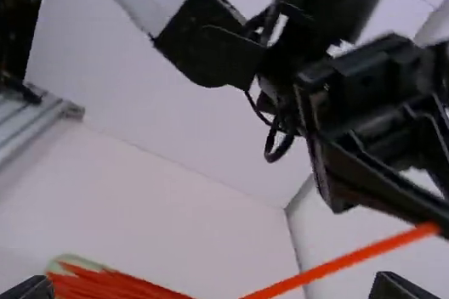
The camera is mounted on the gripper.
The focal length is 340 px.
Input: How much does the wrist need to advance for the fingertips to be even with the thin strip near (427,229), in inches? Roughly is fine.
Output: ~2 in.
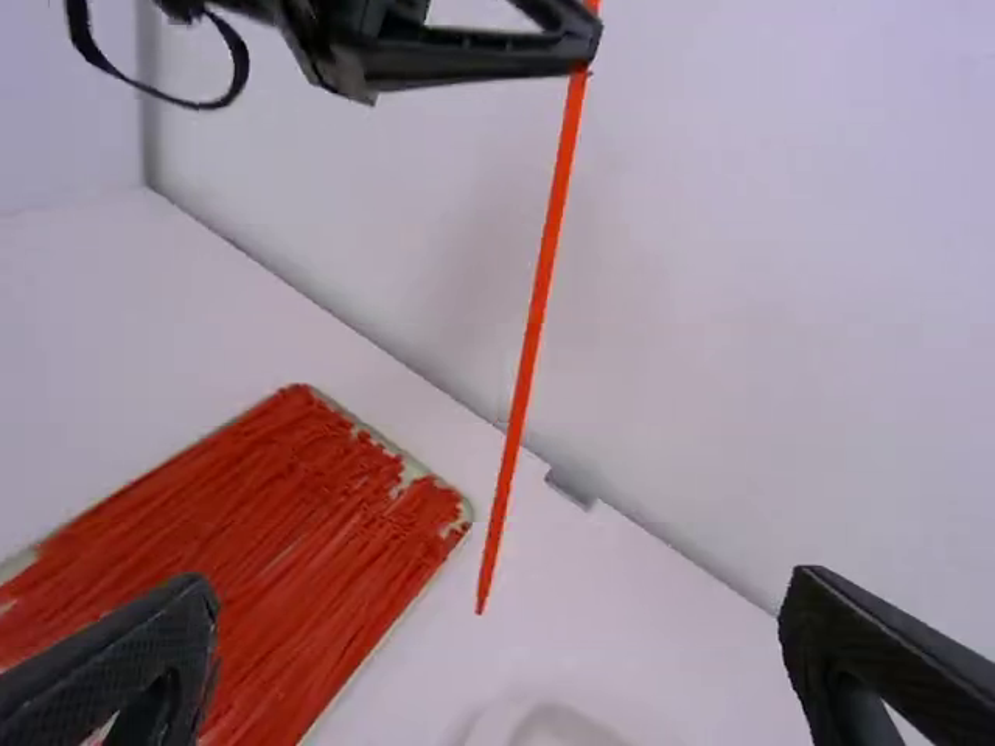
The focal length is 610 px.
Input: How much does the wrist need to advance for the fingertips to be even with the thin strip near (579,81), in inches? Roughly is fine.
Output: ~7 in.
